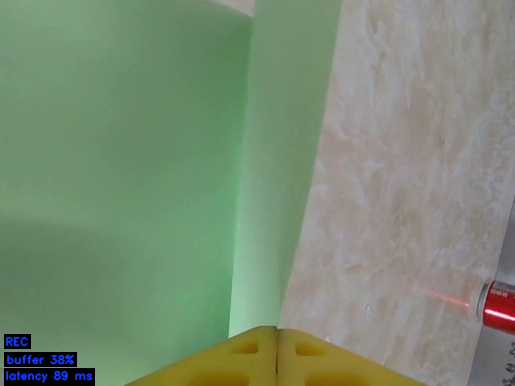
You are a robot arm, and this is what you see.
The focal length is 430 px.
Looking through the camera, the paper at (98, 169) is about 125 millimeters away.
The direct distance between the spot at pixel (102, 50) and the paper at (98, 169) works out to 34 millimeters.
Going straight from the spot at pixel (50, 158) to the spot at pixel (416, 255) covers 303 millimeters.
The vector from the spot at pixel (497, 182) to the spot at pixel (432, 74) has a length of 295 millimeters.
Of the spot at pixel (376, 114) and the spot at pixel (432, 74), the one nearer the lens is the spot at pixel (376, 114).
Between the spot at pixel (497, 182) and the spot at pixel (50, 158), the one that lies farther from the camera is the spot at pixel (497, 182).
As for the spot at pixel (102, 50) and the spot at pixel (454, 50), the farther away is the spot at pixel (454, 50).
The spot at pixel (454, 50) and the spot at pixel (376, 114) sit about 136 millimeters from each other.
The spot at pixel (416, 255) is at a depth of 346 millimeters.
